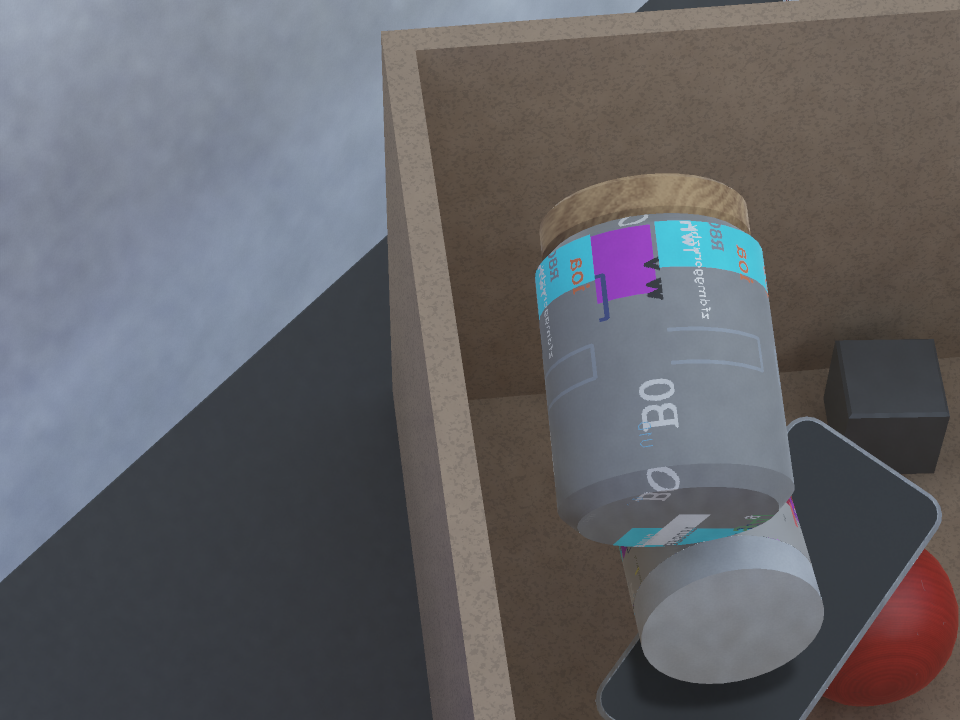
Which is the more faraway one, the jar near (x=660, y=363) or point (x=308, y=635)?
Point (x=308, y=635)
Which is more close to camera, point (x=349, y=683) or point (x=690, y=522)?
Point (x=690, y=522)
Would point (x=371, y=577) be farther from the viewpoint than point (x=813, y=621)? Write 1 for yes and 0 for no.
1
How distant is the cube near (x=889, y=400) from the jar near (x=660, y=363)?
10 inches
